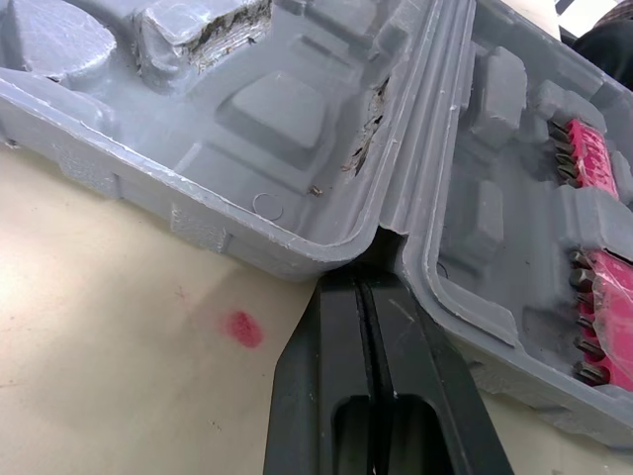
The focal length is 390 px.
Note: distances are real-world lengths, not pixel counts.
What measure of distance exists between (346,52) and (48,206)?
0.365 feet

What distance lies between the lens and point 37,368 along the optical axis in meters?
0.071

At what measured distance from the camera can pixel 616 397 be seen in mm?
86

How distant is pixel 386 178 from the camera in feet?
0.282

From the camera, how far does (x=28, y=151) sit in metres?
0.087

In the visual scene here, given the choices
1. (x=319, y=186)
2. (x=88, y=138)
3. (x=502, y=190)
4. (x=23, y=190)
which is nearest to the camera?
(x=88, y=138)

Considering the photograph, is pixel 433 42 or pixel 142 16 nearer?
pixel 142 16

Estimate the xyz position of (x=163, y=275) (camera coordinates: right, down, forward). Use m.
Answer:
(-0.035, 0.009, 0.087)

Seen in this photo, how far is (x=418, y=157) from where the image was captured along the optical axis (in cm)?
9.5

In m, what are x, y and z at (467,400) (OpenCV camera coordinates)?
(0.022, 0.024, 0.057)

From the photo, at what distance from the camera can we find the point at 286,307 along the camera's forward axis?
0.303ft

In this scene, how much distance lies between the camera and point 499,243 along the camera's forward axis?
0.111 metres

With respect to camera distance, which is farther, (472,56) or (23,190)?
(472,56)

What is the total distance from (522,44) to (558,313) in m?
0.144

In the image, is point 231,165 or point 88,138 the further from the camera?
point 231,165

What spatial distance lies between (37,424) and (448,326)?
78mm

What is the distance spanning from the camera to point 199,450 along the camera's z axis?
0.073 m

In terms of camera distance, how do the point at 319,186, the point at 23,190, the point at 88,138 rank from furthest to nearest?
1. the point at 319,186
2. the point at 23,190
3. the point at 88,138

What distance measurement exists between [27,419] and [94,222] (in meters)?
0.040

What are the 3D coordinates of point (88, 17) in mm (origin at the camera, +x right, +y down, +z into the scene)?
(-56, -53, 92)

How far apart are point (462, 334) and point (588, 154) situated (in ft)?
0.387

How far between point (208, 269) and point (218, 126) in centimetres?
4.1

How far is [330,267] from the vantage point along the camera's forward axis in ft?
0.263
